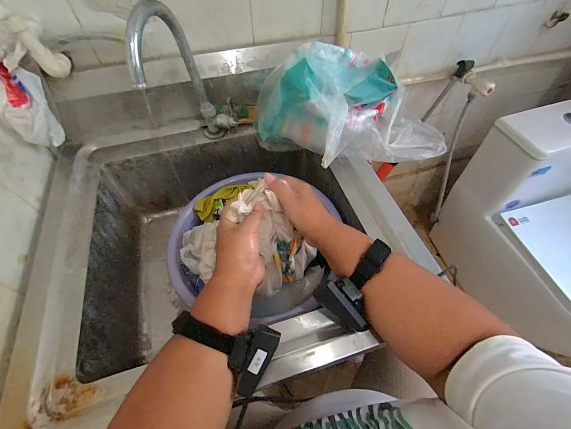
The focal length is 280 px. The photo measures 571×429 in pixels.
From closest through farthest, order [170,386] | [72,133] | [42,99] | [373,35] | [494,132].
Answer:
[170,386]
[42,99]
[72,133]
[373,35]
[494,132]

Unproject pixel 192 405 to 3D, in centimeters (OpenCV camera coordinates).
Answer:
(-8.9, 18.2, 26.4)

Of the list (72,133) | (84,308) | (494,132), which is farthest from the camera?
(494,132)

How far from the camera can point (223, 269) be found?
340 mm

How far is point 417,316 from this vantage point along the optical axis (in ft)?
1.03

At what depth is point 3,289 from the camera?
375 millimetres

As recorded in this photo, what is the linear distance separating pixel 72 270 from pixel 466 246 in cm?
121.6

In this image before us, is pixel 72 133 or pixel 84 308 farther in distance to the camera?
pixel 72 133

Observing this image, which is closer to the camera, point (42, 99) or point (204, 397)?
point (204, 397)

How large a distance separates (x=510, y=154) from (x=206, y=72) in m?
0.82

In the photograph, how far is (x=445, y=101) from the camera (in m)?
0.88

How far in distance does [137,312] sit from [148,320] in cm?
3.0

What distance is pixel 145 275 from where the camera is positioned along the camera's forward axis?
61.4 centimetres

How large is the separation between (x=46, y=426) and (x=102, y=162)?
435mm

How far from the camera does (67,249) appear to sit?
43.5 cm

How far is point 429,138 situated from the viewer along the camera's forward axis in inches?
22.03

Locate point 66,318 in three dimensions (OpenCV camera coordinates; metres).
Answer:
(-0.304, 0.144, 0.383)

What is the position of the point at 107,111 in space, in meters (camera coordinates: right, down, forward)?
(-0.359, -0.208, 0.558)

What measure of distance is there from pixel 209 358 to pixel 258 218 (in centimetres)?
17.6

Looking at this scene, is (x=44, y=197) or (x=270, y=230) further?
(x=44, y=197)

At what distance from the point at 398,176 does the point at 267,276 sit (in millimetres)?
880

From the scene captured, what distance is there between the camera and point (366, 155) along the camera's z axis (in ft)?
1.81

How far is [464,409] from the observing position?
26.3 centimetres
